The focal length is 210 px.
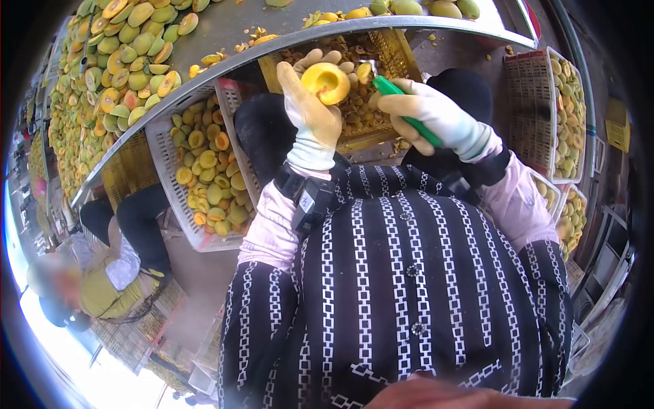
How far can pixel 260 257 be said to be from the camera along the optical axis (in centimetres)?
25.7

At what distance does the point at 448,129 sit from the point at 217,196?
0.646 meters

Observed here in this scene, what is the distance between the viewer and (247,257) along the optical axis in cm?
25.9

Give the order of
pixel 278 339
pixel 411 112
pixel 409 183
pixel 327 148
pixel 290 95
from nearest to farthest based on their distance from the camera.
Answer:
pixel 278 339
pixel 411 112
pixel 290 95
pixel 327 148
pixel 409 183

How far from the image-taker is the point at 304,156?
0.817 ft

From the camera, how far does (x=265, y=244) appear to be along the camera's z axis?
0.847 feet

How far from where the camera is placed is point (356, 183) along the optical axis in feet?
2.594

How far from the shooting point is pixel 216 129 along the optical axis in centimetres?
57.1

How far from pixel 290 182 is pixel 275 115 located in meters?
0.144

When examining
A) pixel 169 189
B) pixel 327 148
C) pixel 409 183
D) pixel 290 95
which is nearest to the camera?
pixel 290 95

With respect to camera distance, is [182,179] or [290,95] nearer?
[290,95]

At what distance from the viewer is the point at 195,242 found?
2.216ft

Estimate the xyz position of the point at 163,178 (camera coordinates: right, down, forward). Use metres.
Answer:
(-0.572, -0.096, 0.576)

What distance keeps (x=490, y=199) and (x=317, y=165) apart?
0.237 meters

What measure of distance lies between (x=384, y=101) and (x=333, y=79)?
8.3cm

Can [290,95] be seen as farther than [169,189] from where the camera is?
No

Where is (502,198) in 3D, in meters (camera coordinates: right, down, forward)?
(0.223, -0.009, 0.192)

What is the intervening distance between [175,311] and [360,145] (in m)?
1.847

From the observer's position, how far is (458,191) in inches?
9.55

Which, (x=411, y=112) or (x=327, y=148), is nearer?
(x=411, y=112)

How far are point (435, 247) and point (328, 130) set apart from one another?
0.183m

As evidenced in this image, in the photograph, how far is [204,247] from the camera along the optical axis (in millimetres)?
656

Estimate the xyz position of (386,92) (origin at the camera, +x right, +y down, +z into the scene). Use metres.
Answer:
(0.072, -0.132, 0.211)
